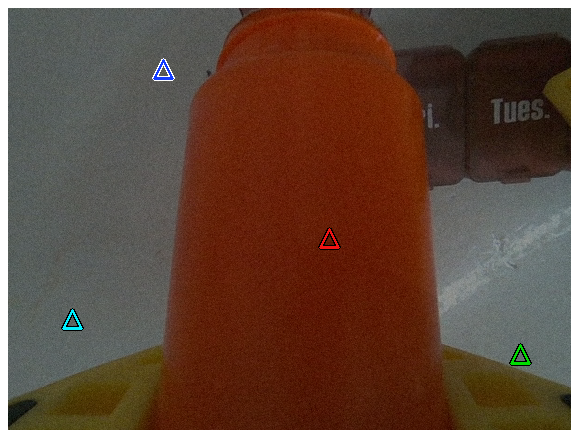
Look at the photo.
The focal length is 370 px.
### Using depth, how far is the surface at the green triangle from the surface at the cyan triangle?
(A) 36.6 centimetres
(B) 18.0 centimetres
(B)

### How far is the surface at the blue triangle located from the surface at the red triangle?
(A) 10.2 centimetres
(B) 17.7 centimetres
(A)

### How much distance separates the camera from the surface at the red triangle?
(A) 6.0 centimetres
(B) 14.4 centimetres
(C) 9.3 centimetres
(A)

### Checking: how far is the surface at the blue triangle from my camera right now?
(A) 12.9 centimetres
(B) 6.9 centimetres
(A)

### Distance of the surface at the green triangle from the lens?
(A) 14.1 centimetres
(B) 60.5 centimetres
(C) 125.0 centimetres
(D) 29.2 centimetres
(A)

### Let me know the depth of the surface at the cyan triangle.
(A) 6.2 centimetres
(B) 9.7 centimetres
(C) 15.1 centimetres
(C)

